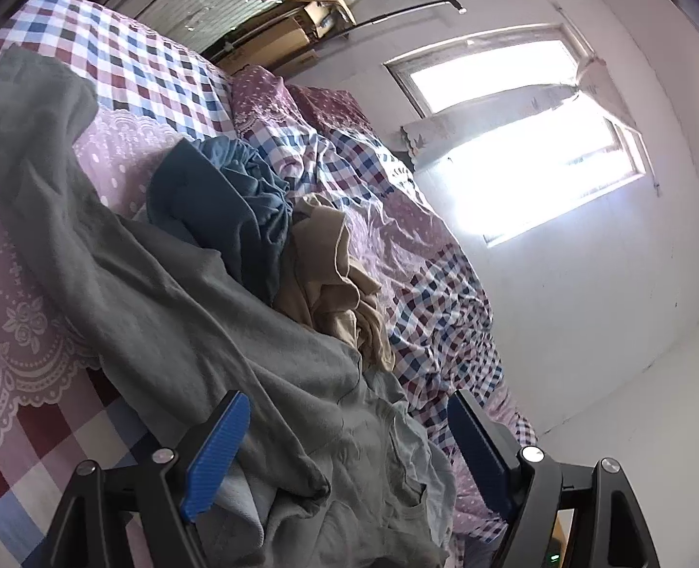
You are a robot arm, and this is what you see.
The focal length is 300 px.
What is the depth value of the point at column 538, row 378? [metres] Seen from the camera, the point at column 538, row 378 lies at a depth of 1.293 m.
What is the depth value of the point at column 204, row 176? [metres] Seen from the camera, the point at column 204, row 176 lies at a depth of 0.173 m.
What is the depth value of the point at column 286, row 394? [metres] Seen from the camera, the point at column 286, row 394 lies at a depth of 0.172 m.
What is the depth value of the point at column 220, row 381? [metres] Seen from the camera, the point at column 220, row 381 lies at a depth of 0.128 m.
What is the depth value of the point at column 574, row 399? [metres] Seen from the camera, the point at column 574, row 399 lies at a depth of 1.277 m.
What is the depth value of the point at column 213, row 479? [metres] Seen from the camera, the point at column 213, row 479 lies at a depth of 0.079 m.
